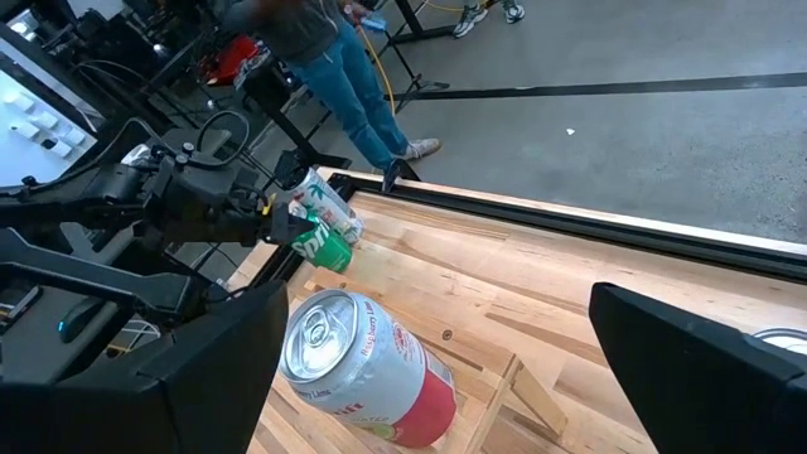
State the distance between the gripper fingertips and the can at (359, 370).
(A) 0.06 metres (B) 0.12 metres (C) 0.23 metres (D) 0.46 metres
(B) 0.12 metres
